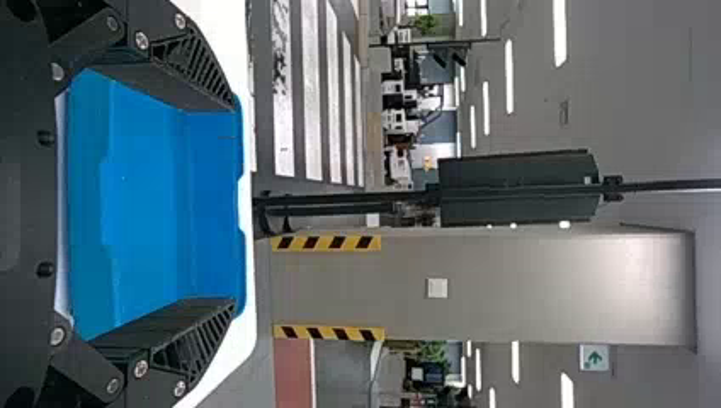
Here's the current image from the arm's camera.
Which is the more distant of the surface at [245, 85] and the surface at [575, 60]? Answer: the surface at [575, 60]
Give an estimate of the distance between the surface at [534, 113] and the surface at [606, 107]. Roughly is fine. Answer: 7 ft
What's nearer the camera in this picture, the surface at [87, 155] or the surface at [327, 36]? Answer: the surface at [87, 155]
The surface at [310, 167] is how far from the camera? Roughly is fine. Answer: 12 ft
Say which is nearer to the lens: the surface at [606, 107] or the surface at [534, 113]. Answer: the surface at [606, 107]
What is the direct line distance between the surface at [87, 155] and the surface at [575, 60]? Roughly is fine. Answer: 15 ft
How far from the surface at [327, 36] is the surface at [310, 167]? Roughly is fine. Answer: 6 ft
